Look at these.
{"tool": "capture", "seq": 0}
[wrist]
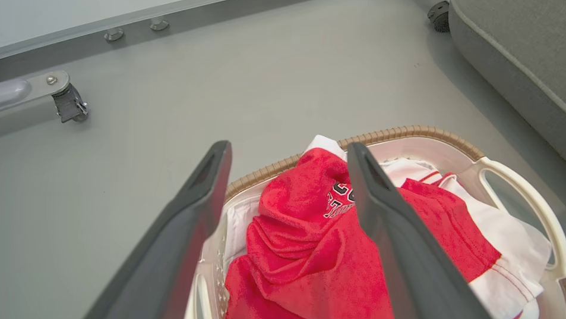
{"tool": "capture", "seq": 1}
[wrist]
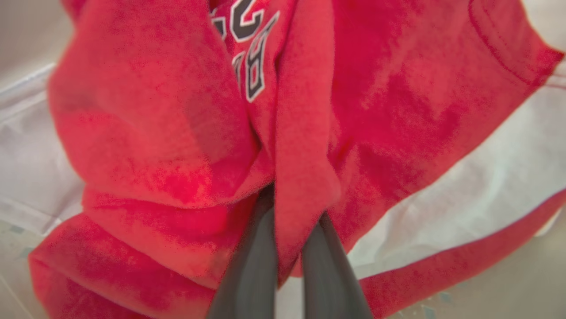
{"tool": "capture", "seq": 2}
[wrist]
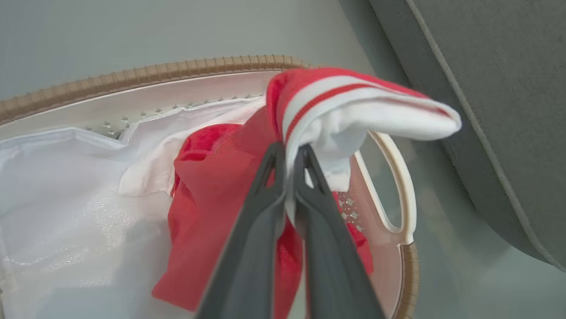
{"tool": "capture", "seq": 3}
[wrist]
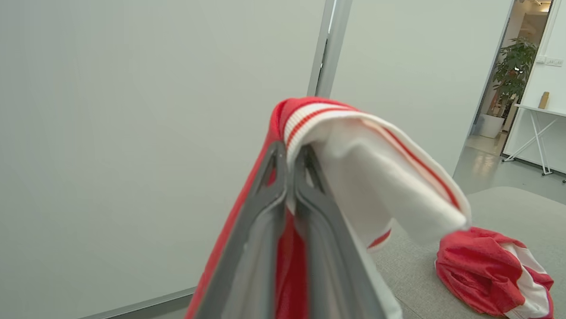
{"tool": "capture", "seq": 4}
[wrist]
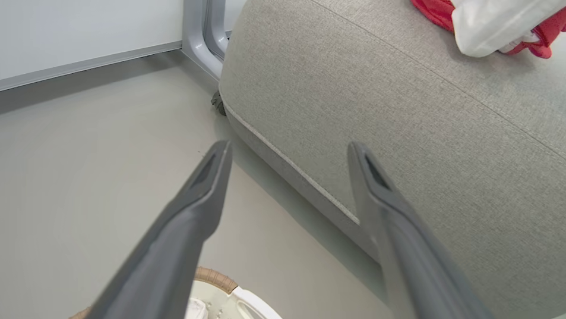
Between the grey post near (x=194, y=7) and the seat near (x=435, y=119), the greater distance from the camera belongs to the grey post.
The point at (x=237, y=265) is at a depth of 43.6 cm.
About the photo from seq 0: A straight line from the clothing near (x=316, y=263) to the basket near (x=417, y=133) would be 16.6 cm long.
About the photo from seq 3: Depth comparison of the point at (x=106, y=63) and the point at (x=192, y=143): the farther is the point at (x=192, y=143).
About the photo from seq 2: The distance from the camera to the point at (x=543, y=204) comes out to 31.5 cm.
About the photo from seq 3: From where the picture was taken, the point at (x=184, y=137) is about 58.7 cm away.
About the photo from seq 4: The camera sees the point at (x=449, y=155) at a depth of 29.1 cm.
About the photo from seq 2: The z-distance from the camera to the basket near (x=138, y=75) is 17.9 cm.
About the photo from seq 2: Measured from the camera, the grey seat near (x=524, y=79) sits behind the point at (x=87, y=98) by 10.7 cm.
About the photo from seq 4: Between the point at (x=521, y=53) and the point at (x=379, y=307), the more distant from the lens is the point at (x=379, y=307).
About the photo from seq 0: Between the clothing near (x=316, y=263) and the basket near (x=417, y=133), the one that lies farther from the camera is the basket.
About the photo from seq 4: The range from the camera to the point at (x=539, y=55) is 30.6 cm.
